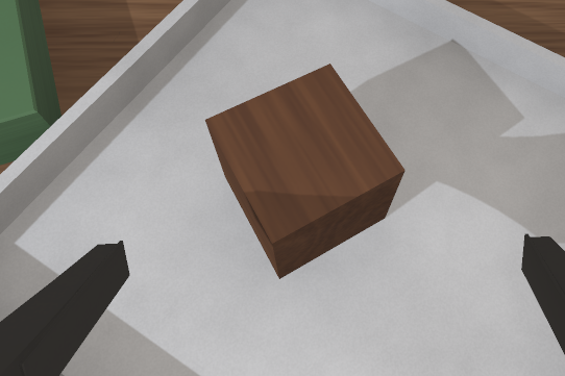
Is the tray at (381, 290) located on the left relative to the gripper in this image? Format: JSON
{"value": false}
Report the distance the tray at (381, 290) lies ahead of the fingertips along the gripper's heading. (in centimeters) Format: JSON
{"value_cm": 5.0}
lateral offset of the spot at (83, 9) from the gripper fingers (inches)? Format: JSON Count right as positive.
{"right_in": -4.6}
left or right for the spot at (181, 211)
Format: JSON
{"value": "left"}
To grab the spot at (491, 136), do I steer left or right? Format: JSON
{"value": "right"}
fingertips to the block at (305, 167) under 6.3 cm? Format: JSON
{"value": true}
